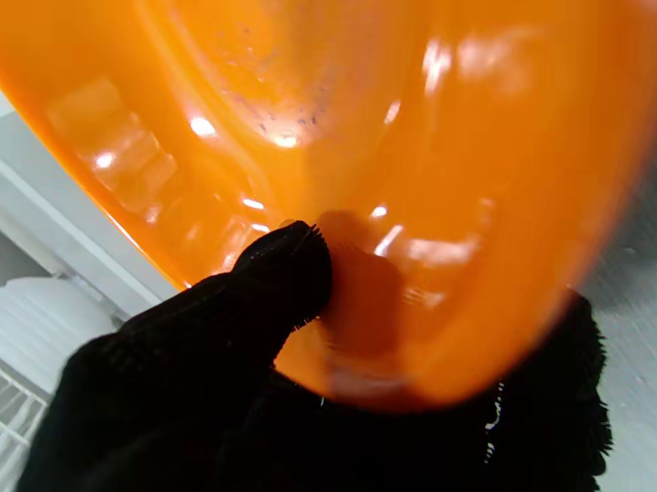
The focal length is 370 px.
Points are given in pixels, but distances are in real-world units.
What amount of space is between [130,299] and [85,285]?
40mm

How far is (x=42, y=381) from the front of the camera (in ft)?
0.992

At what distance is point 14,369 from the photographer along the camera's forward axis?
295 mm

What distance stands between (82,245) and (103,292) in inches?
1.97

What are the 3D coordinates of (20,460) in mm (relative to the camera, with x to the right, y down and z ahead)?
(-243, 170, 282)

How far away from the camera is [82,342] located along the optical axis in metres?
0.327

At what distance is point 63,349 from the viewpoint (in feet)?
1.039

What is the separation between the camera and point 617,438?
0.474 ft

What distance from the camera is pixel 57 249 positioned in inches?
13.45

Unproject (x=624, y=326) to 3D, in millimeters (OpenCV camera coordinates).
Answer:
(84, 23, 105)

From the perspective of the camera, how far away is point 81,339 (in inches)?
12.86

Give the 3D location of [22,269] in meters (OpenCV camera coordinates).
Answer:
(-0.268, 0.021, 0.322)

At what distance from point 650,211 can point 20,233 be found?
0.424m

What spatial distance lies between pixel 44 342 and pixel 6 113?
224 millimetres

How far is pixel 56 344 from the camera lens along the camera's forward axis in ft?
1.035

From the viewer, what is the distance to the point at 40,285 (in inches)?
12.74
